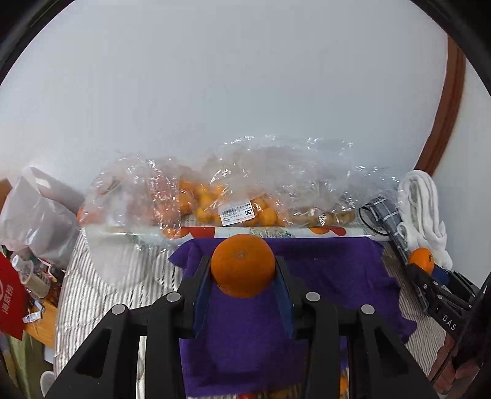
Question: Would the large orange at column 242, row 261 go between two walls 0.09 m apart?
Answer: yes

Question: Looking at this photo, what's the depth of the large orange at column 242, row 261? (Unit: m)
Answer: 0.099 m

Question: Checking: how far is the purple terry cloth from my camera right now? (Unit: m)
Answer: 0.190 m

